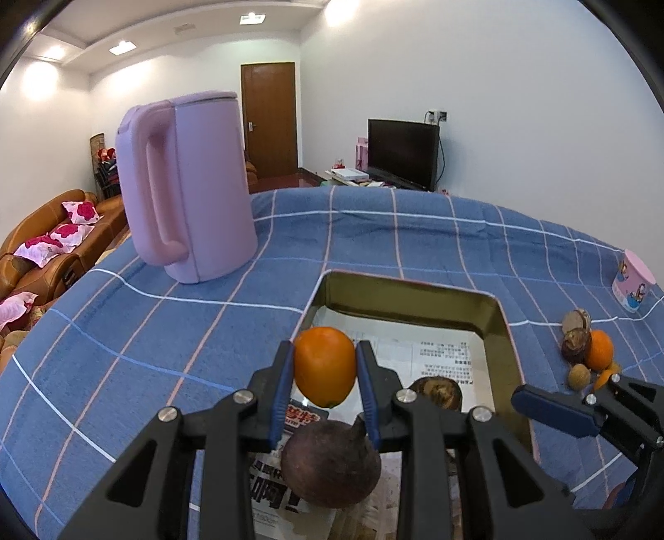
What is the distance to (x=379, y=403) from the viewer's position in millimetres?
75

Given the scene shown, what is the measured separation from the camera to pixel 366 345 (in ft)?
0.37

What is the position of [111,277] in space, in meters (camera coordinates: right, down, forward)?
(-0.275, -0.009, 0.240)

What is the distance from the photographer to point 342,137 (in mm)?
2553

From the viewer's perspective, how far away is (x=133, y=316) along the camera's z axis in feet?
0.72

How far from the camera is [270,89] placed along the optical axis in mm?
3098

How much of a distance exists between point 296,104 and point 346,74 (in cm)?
172.3

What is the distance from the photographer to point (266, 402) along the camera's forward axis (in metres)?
0.08

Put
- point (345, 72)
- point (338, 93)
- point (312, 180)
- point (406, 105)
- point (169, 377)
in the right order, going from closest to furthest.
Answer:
1. point (169, 377)
2. point (406, 105)
3. point (345, 72)
4. point (338, 93)
5. point (312, 180)

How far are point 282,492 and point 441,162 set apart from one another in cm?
177.8

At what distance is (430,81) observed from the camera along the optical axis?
1.19m

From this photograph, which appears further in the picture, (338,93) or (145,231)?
(338,93)

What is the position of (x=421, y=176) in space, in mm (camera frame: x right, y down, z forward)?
(627, -703, 1467)

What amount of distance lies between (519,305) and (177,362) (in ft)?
1.17

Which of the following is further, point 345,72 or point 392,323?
point 345,72

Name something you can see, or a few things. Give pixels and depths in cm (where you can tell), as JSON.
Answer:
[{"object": "pink cup", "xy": [633, 283]}, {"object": "dark purple round fruit", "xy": [331, 464], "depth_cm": 8.8}, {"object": "paper-lined pink tin", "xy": [500, 328], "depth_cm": 15.8}, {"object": "lilac kettle", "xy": [187, 208], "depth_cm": 22.8}]

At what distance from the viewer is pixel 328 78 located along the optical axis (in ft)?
7.82

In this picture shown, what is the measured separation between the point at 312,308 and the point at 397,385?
107 millimetres
